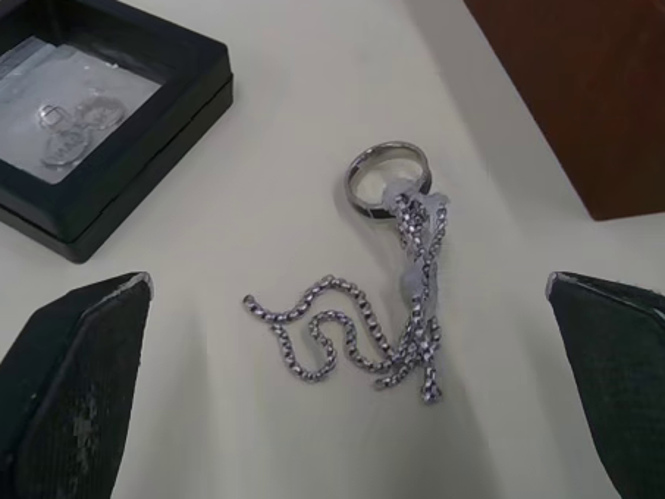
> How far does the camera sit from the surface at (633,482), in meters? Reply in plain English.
The surface at (633,482) appears at a camera distance of 0.080 meters.
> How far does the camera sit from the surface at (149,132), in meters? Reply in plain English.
The surface at (149,132) appears at a camera distance of 0.142 meters.
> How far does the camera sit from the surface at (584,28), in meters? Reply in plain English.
The surface at (584,28) appears at a camera distance of 0.146 meters.
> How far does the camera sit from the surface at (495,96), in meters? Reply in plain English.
The surface at (495,96) appears at a camera distance of 0.183 meters.
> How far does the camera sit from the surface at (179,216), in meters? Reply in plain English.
The surface at (179,216) appears at a camera distance of 0.151 meters.
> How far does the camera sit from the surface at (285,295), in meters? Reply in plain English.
The surface at (285,295) appears at a camera distance of 0.140 meters.
